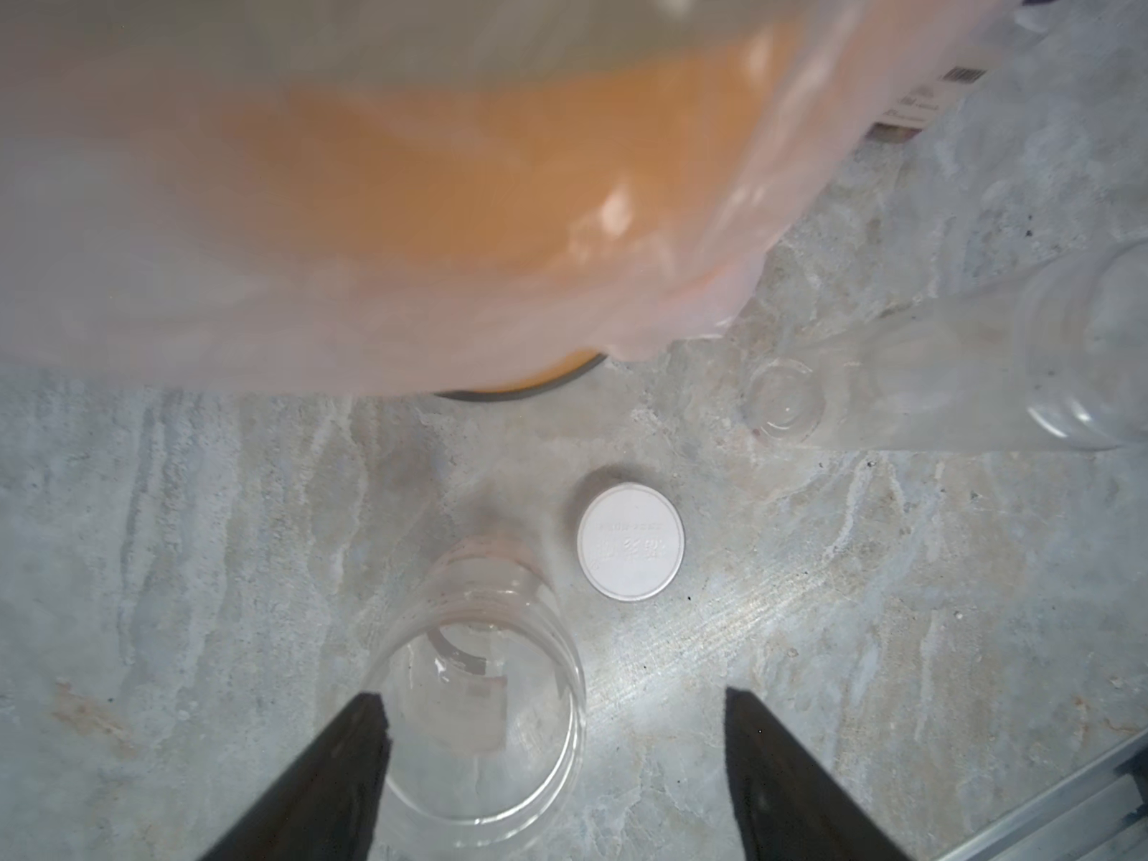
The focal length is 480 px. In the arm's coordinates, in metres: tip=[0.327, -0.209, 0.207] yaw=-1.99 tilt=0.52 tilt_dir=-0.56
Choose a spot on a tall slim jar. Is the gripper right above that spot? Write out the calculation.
Tall slim jar: pixel (1070, 350)
Going straight down, the gripper lands at: (530, 546)
Offset right in the picture ≈ 0.140 m
Offset up in the picture ≈ 0.074 m
Picture right, in the arm's axes = (cos(yaw), sin(yaw)) = (cos(-1.99), sin(-1.99)) = (-0.407, -0.913)
Picture up, in the arm's axes = (-sin(yaw), cos(yaw)) = (0.913, -0.407)
Move = offset right × picture right + offset up × picture up = 0.140 × (-0.407, -0.913) + 0.074 × (0.913, -0.407) = (0.011, -0.158) m
Goal = tip + move = (0.327, -0.209) + (0.011, -0.158) = (0.338, -0.367) m
Distance to move = √(0.011² + (-0.158)²) = 0.158 m
Lined up (within 0.02 m)? 0.158 ≥ 0.02, so no
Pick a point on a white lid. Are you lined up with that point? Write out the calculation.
White lid: pixel (631, 540)
Going straight down, the gripper lands at: (530, 546)
Offset right in the picture ≈ 0.057 m
Offset up in the picture ≈ 0.005 m
Picture right, in the arm's axes = (cos(yaw), sin(yaw)) = (cos(-1.99), sin(-1.99)) = (-0.407, -0.913)
Picture up, in the arm's axes = (-sin(yaw), cos(yaw)) = (0.913, -0.407)
Move = offset right × picture right + offset up × picture up = 0.057 × (-0.407, -0.913) + 0.005 × (0.913, -0.407) = (-0.019, -0.054) m
Goal = tip + move = (0.327, -0.209) + (-0.019, -0.054) = (0.308, -0.263) m
Distance to move = √((-0.019)² + (-0.054)²) = 0.057 m
Lined up (within 0.02 m)? 0.057 ≥ 0.02, so no
